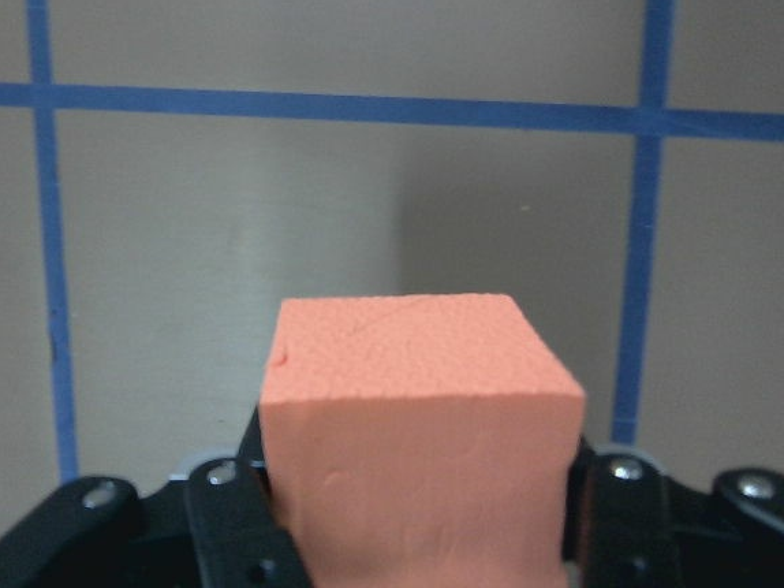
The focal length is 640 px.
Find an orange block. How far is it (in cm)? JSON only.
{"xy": [421, 416], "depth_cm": 11.5}
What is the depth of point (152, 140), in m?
0.260
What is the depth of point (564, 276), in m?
0.248
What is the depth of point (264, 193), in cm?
25.8
